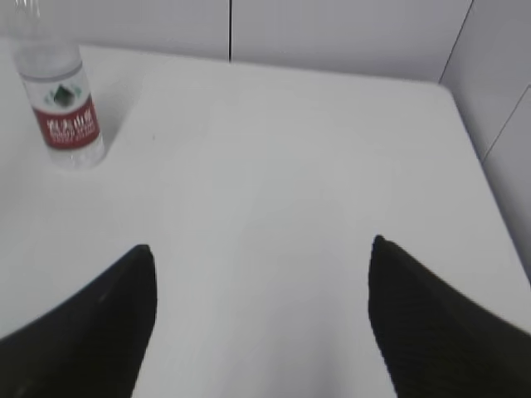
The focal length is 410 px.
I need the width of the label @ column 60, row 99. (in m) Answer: I'd say 0.060 m.
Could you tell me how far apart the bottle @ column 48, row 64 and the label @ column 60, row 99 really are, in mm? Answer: It comes to 37 mm.
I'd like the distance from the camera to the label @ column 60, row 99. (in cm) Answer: 41.8 cm or so.
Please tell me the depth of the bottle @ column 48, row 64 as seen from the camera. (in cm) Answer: About 39.6 cm from the camera.
